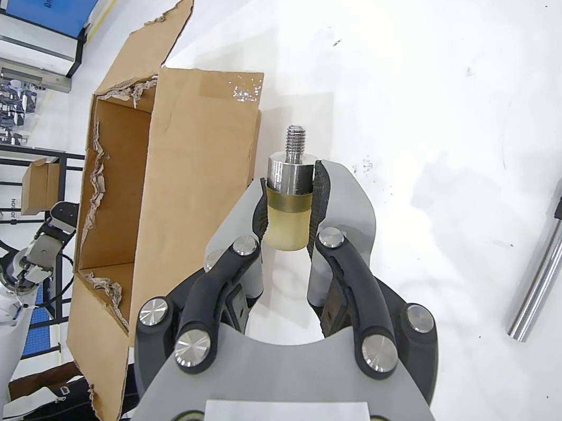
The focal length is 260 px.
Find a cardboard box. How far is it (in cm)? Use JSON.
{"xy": [39, 181], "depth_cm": 106.5}
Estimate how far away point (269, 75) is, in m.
0.400
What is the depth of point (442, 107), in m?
0.247
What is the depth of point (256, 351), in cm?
5.9
